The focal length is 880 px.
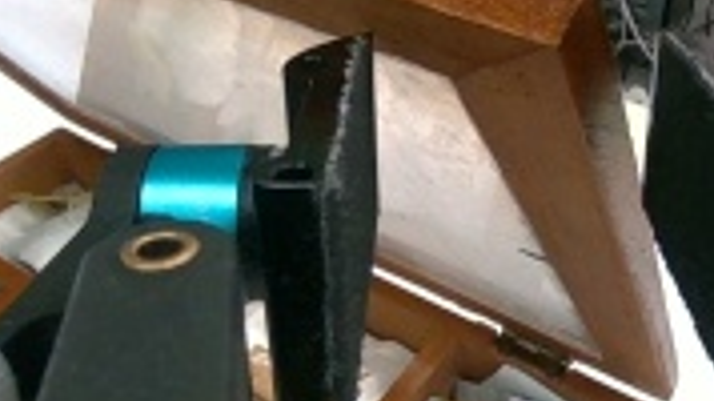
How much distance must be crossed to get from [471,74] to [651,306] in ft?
0.30

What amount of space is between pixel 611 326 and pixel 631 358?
0.064ft

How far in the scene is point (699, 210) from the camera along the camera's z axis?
0.313 feet

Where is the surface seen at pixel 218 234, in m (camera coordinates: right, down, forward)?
(-0.012, 0.003, 0.078)

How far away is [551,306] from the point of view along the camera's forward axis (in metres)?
0.21

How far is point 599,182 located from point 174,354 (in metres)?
0.08

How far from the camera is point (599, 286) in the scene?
178mm

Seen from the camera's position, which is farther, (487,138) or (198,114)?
(198,114)

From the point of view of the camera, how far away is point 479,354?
0.858ft

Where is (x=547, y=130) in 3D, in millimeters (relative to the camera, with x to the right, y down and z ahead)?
(26, -10, 117)

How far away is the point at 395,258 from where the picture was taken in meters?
0.26

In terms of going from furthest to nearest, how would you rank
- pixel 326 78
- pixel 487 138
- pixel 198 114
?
pixel 198 114, pixel 487 138, pixel 326 78

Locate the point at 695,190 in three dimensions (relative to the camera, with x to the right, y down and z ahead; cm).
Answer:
(3.9, -0.1, 9.6)

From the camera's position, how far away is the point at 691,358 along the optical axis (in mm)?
315

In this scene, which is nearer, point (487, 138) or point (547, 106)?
point (547, 106)

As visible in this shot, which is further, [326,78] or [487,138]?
[487,138]

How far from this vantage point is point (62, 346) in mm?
66

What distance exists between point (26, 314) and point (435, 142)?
0.09m

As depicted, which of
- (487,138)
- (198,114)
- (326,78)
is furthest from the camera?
(198,114)

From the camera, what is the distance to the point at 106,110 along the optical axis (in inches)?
11.88

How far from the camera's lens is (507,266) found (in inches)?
7.92

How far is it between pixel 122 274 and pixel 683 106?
66 mm
